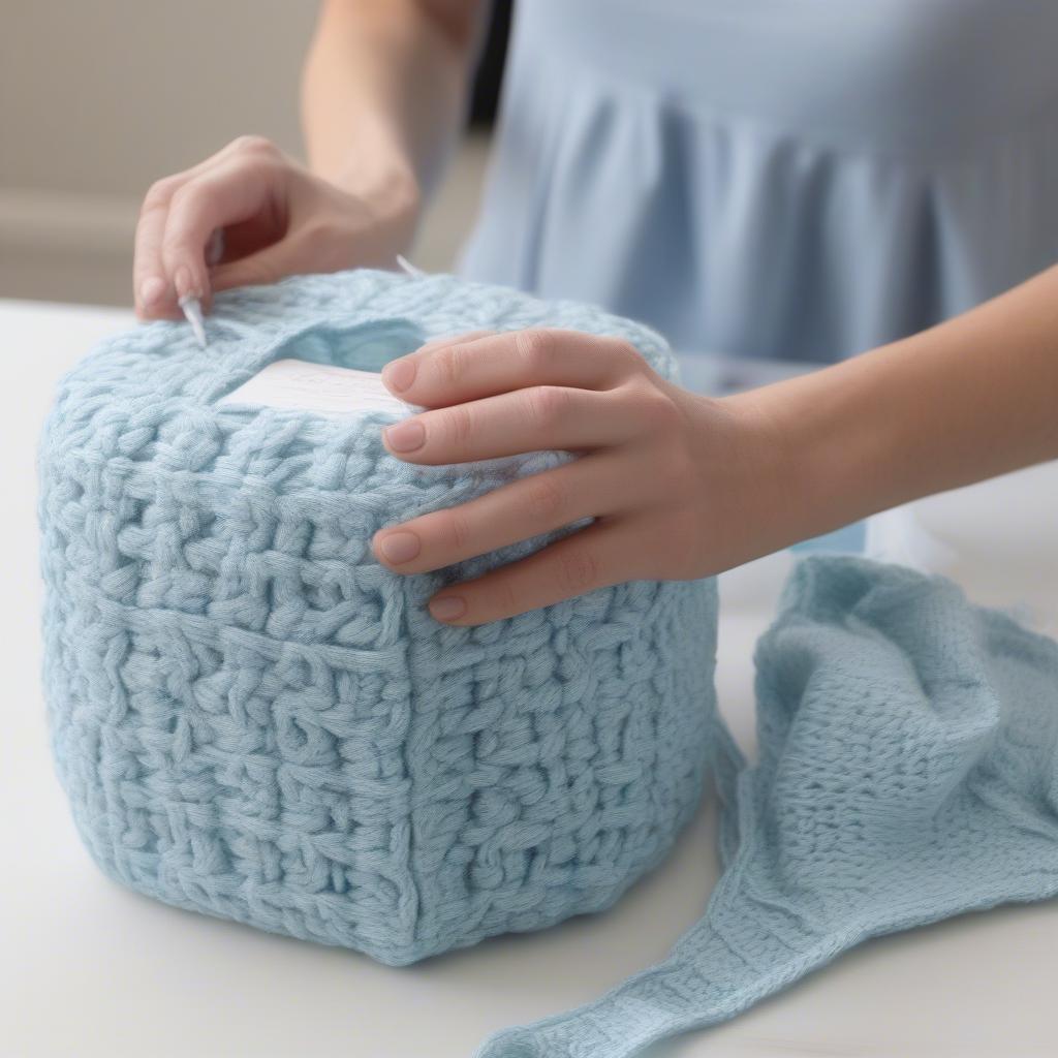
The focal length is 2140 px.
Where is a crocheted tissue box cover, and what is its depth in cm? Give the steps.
Location: (337, 653)
Endpoints: (67, 378), (601, 907)
Size in pixels = sqrt((601 - 67)**2 + (907 - 378)**2) = 752 px
Real size ~ 24.0 cm
Distance = focal length * real size / size in pixels = 2140 * 24.0 / 752 = 68.3 cm
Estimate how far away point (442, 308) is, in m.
0.765
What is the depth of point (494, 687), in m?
0.674
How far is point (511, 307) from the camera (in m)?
0.766
